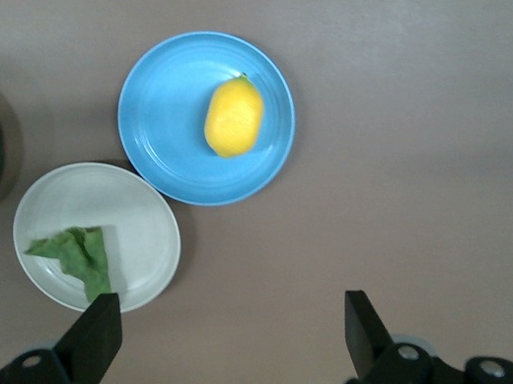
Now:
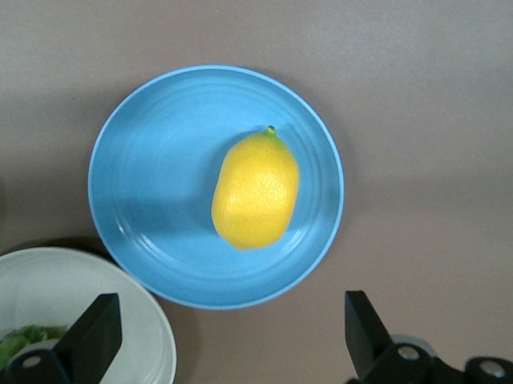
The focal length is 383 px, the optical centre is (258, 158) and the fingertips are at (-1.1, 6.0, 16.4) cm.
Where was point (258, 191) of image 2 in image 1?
[236, 113]
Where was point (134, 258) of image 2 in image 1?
[149, 166]
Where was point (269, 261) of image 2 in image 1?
[245, 170]
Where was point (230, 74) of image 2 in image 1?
[216, 38]
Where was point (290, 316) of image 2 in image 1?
[260, 214]
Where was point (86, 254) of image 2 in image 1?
[115, 165]
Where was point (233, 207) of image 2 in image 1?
[219, 124]
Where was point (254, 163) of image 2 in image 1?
[232, 94]
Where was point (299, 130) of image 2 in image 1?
[263, 78]
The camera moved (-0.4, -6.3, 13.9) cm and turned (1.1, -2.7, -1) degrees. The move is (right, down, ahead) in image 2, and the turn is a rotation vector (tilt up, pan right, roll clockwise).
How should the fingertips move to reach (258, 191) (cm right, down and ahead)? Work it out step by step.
In image 1: (236, 113)
Lens distortion: small
Without the rotation = (236, 113) rotated by (-1.1, 2.7, 1) degrees = (255, 120)
Parallax in y = 120 - 191 = -71 px
Pixels from centre = 120 - 158 = -38 px
Depth = (focal length * move down - pixels from centre * move ahead) / parallax = (383 * (-6.3) - (-38) * 13.9) / (-71) = (-2412.9 - (-528.2)) / (-71) = -1884.7 / (-71) = 26.5 cm
Right of the camera = (x - centre x) * depth / focal length = (258 - 258) * 26.5 / 383 = 0.0 cm
Down from the camera = (y - centre y) * depth / focal length = (191 - 158) * 26.5 / 383 = 2.3 cm
Offset = (right, down, depth) - fingertips = (0.0, 2.3, 26.5) - (-1.1, 6.0, 16.4) = (1.1, -3.7, 10.1) cm
Between the fingers? no
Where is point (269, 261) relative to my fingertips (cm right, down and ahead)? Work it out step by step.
In image 1: (245, 170)
Lens distortion: small
Without the rotation = (245, 170) rotated by (-1.1, 2.7, 1) degrees = (263, 177)
Parallax in y = 177 - 261 = -84 px
Pixels from centre = 177 - 158 = 19 px
Depth = (focal length * move down - pixels from centre * move ahead) / parallax = (383 * (-6.3) - 19 * 13.9) / (-84) = (-2412.9 - 264.1) / (-84) = -2677 / (-84) = 31.9 cm
Right of the camera = (x - centre x) * depth / focal length = (269 - 258) * 31.9 / 383 = 0.9 cm
Down from the camera = (y - centre y) * depth / focal length = (261 - 158) * 31.9 / 383 = 8.6 cm
Offset = (right, down, depth) - fingertips = (0.9, 8.6, 31.9) - (-1.1, 6.0, 16.4) = (2.0, 2.6, 15.5) cm
Between the fingers? no
